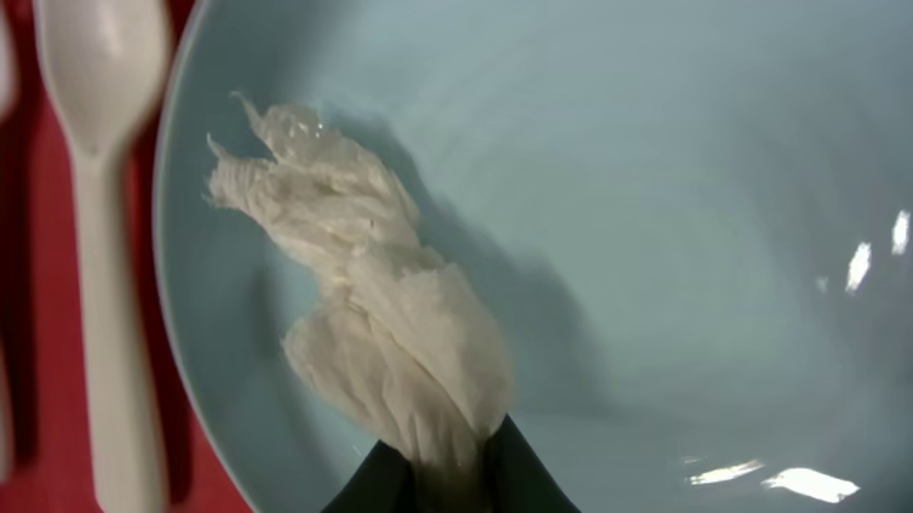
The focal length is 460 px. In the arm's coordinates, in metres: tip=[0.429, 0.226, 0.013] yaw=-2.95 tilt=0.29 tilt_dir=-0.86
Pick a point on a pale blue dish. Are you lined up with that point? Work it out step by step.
Pale blue dish: at (648, 150)
Going straight down, the gripper lands at: (451, 424)
Offset right in the picture ≈ 0.037 m
Offset up in the picture ≈ 0.056 m
Picture right, in the arm's axes = (cos(yaw), sin(yaw)) = (cos(-2.95), sin(-2.95)) = (-0.982, -0.190)
Picture up, in the arm's axes = (-sin(yaw), cos(yaw)) = (0.190, -0.982)
Move = offset right × picture right + offset up × picture up = 0.037 × (-0.982, -0.190) + 0.056 × (0.190, -0.982) = (-0.026, -0.062) m
New position = tip + move = (0.429, 0.226) + (-0.026, -0.062) = (0.403, 0.164) m
Distance to move = √((-0.026)² + (-0.062)²) = 0.067 m
Lined up (within 0.02 m)? 0.067 ≥ 0.02, so no
